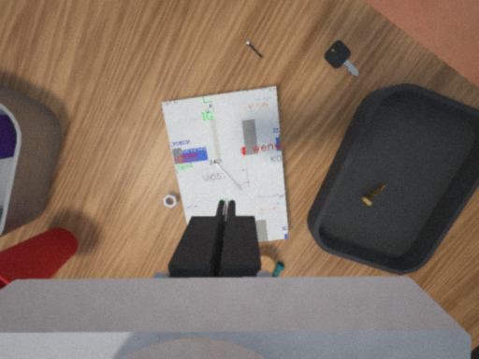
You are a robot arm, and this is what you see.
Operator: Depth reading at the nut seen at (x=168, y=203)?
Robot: 30.3 centimeters.
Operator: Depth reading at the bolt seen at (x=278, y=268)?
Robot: 32.0 centimeters.
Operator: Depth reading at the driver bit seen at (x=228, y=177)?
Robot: 27.3 centimeters.
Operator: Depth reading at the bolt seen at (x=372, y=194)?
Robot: 29.0 centimeters.
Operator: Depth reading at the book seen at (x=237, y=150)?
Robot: 26.8 centimeters.
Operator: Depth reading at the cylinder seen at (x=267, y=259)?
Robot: 30.2 centimeters.
